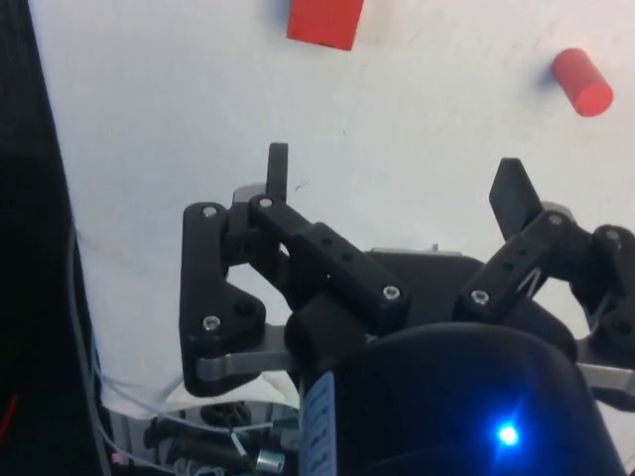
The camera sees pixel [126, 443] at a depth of 920 mm.
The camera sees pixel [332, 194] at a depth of 596 mm.
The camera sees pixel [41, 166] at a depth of 1226 mm.
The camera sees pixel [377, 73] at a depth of 510 mm.
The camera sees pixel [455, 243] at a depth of 635 mm.
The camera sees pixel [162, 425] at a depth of 854 mm.
